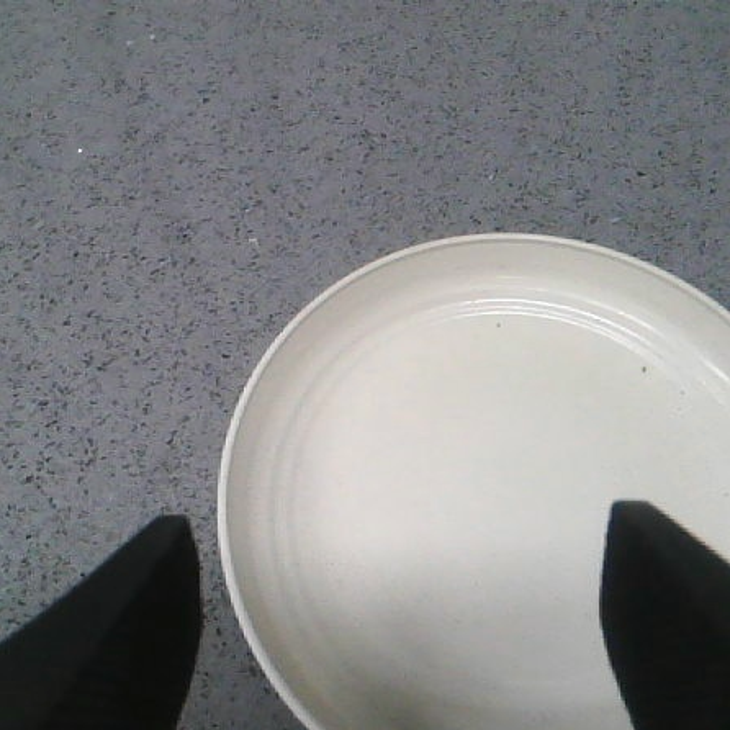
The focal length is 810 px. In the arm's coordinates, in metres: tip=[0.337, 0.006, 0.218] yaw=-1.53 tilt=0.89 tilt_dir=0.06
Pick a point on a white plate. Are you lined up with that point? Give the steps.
White plate: pixel (441, 429)
Going straight down, the gripper lands at: (391, 691)
Error right in the picture: about 0.017 m
Error up in the picture: about 0.088 m
Picture right, in the arm's axes = (cos(yaw), sin(yaw)) = (cos(-1.53), sin(-1.53)) = (0.041, -0.999)
Picture up, in the arm's axes = (-sin(yaw), cos(yaw)) = (0.999, 0.041)
Move = error right * picture right + error up * picture up = 0.017 * (0.041, -0.999) + 0.088 * (0.999, 0.041) = (0.089, -0.013) m
Goal = tip + move = (0.337, 0.006) + (0.089, -0.013) = (0.426, -0.007) m
Length of the move = sqrt(0.089^2 + (-0.013)^2) = 0.090 m
Lined up (within 0.02 m)? 0.090 >= 0.02, so no
